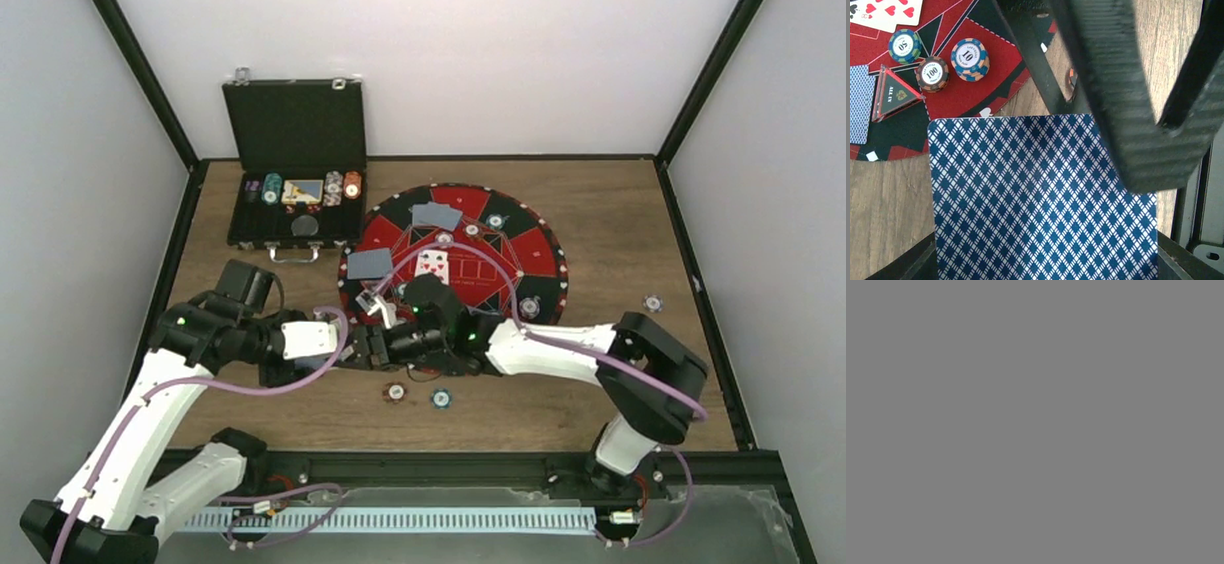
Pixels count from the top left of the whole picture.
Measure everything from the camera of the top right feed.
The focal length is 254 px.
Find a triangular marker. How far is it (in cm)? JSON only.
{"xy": [895, 95], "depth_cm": 29.6}
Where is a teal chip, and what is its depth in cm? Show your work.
Location: (905, 45)
Edges: (888, 51), (921, 41)
Apparent size = √((921 − 888)² + (51 − 41)²) = 34 px
Real size ≈ 4.2 cm
Distance = focal length × real size ÷ apparent size = 254 × 4.2 ÷ 34 = 31.4 cm
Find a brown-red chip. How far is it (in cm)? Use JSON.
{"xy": [932, 73], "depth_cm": 28.7}
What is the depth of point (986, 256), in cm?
6.7
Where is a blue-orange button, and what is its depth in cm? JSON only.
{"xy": [970, 59], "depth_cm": 27.3}
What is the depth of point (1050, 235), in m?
0.07
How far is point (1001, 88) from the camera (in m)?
0.28
